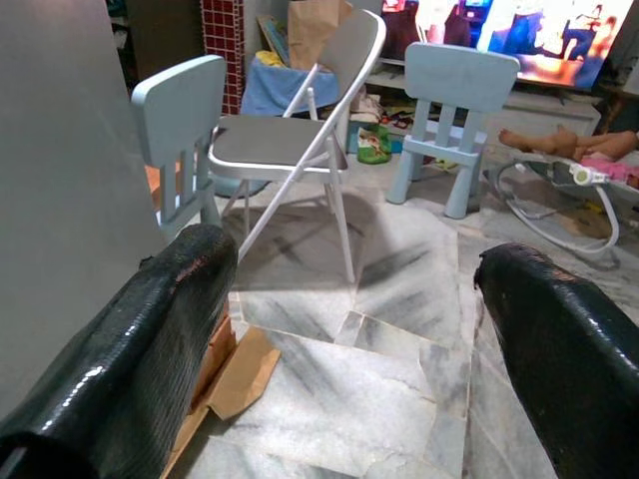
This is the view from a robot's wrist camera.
Operator: What's the distance to the point at [367, 391] from the camera position?
(A) 92 centimetres
(B) 154 centimetres
(C) 33 centimetres
(D) 55 centimetres
Robot: A
Operator: How far is the point at [367, 391] to the point at [546, 446]?
(A) 90 centimetres
(B) 61 centimetres
(C) 41 centimetres
Robot: A
Operator: Between the point at [426, 104] and the point at [236, 341], what's the distance?
(A) 98 centimetres
(B) 46 centimetres
(C) 208 centimetres
Robot: A
Operator: From the camera, how far is the point at [236, 341]?
(A) 175 centimetres
(B) 98 centimetres
(C) 55 centimetres
Robot: B
Operator: Which one is farther, camera-wise: the point at [460, 212] or the point at [546, 446]?
(A) the point at [546, 446]
(B) the point at [460, 212]
Robot: B
Operator: Now find how far the point at [312, 367] is from the point at [460, 212].
(A) 186 centimetres
(B) 88 centimetres
Robot: B
Operator: nearer the camera? the point at [312, 367] or the point at [426, 104]
(A) the point at [426, 104]
(B) the point at [312, 367]
Robot: B
Operator: So how far away from us is the point at [279, 321] in this picture?
(A) 161 centimetres
(B) 106 centimetres
Robot: B
